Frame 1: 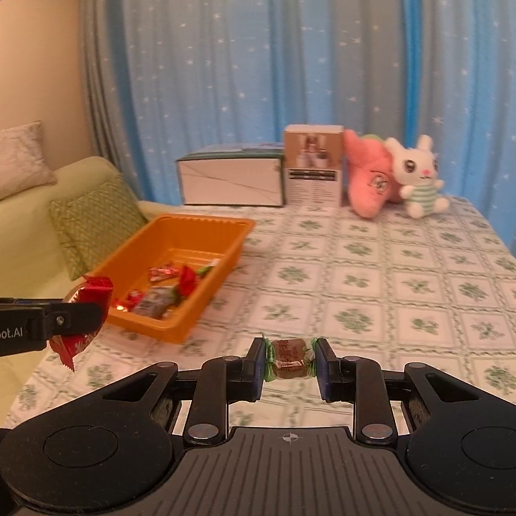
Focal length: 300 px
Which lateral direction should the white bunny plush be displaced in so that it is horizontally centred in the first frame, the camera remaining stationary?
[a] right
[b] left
[b]
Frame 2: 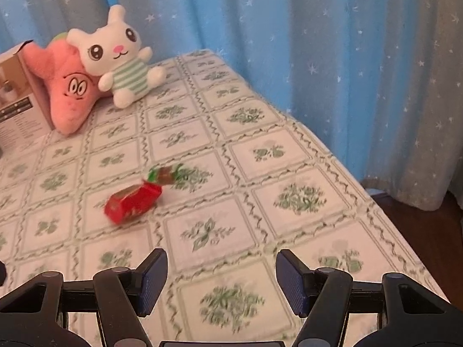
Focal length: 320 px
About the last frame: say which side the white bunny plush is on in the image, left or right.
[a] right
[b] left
[b]
